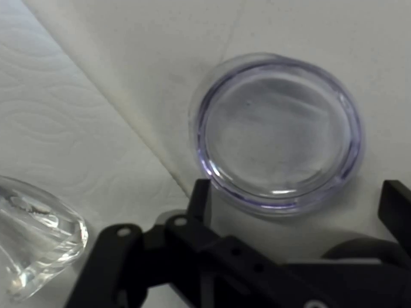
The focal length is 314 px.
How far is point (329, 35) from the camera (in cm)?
14.1
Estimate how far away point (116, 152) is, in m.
0.16
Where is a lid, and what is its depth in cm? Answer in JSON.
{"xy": [278, 132], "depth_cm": 15.8}
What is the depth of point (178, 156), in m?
0.17
